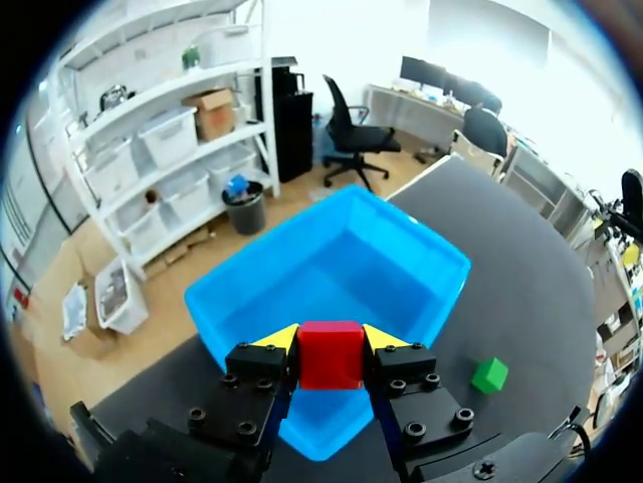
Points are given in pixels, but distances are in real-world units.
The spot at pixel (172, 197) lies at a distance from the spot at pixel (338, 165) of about 139.2 centimeters.
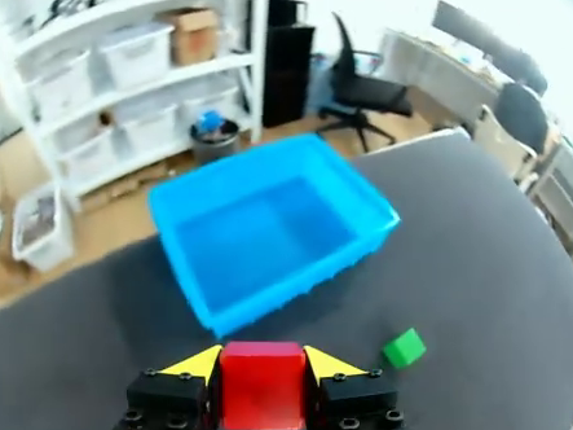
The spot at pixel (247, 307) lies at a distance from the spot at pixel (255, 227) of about 13.9 centimeters.
